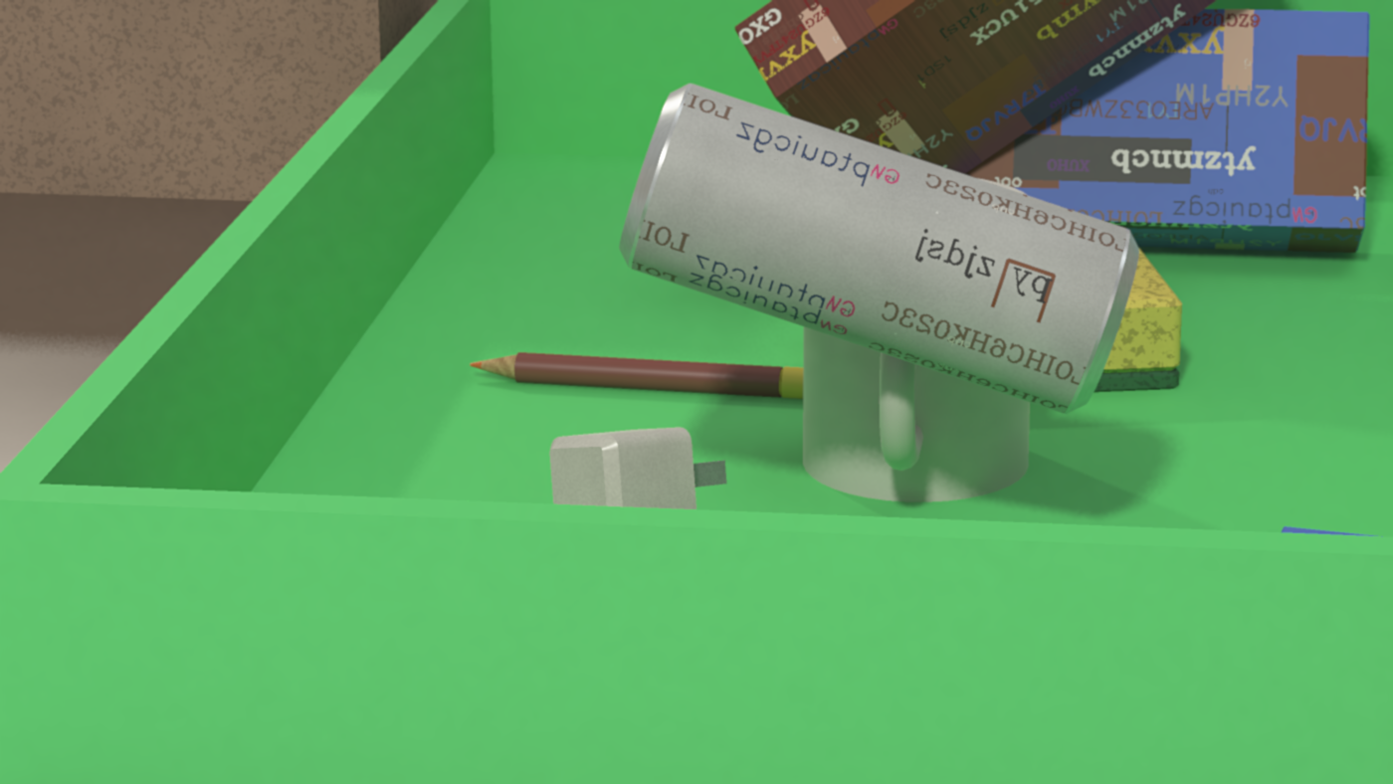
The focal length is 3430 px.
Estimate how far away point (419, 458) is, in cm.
104.5
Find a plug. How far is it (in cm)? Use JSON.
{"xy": [630, 470], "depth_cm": 88.3}
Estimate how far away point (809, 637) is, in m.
0.794
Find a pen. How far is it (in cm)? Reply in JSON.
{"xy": [649, 374], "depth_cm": 109.8}
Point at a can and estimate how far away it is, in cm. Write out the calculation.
Position in the image: (880, 249)
Edge pixels: (641, 169), (1117, 328)
Size in the image = sqrt((1117 - 641)^2 + (328 - 169)^2) = 502 px
Physical size ≈ 13.3 cm
Depth = focal length * physical size / size in the image = 3430 * 13.3 / 502 = 90.9 cm
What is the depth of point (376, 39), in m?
1.302
